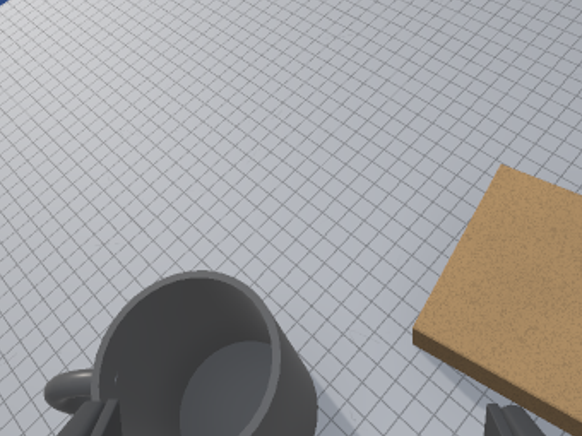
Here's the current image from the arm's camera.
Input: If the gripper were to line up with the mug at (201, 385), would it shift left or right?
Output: left
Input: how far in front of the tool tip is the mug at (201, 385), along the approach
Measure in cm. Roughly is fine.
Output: 14 cm
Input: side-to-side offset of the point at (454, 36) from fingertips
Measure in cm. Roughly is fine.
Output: 10 cm to the right
